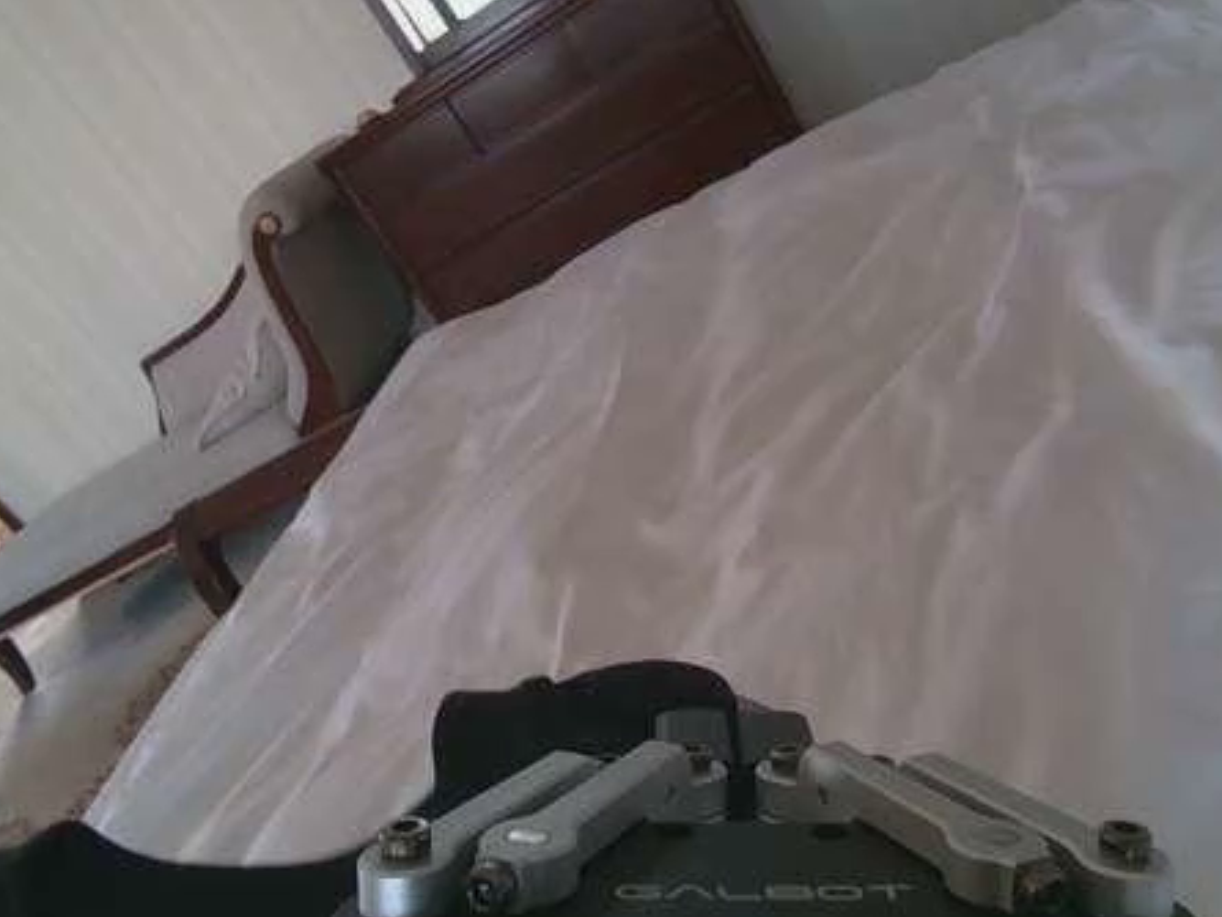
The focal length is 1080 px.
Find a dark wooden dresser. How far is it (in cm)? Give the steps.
Pixel: (621, 91)
Edges: (374, 229), (742, 21)
Apparent size = √((742 - 374)² + (229 - 21)²) = 423 px
Physical size ≈ 108.1 cm
Depth = focal length × physical size / apparent size = 1080 × 108.1 / 423 = 276.0 cm
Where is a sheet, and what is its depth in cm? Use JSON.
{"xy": [1080, 432], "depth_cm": 54.7}
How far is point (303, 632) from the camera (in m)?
0.871
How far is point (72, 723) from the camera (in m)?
2.925
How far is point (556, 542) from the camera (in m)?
0.735
